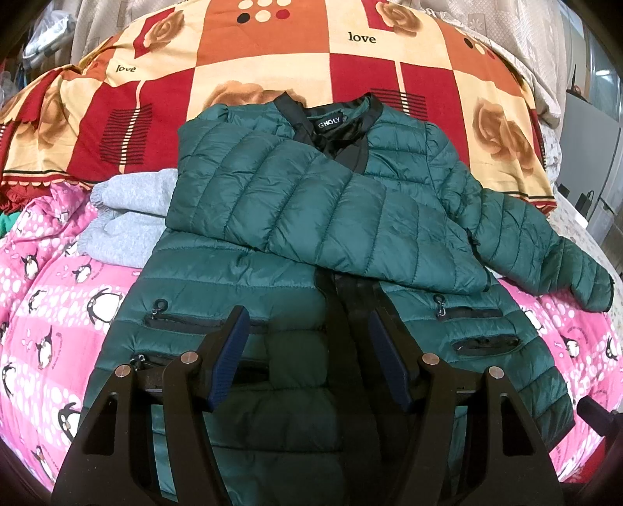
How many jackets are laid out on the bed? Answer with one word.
One
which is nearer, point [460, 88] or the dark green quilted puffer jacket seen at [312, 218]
the dark green quilted puffer jacket seen at [312, 218]
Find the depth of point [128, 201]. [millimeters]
That's 295 mm.
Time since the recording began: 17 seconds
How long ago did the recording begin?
The recording began 17 seconds ago.
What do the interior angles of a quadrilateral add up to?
360 degrees
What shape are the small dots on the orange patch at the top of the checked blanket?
The dots are round.
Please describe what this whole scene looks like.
A green quilted jacket is spread out on a bed, with one sleeve folded across its front and black gripper parts in the foreground. Under and around it are a pink cover with penguins, a folded light grey cloth and a checked blanket with roses on it.
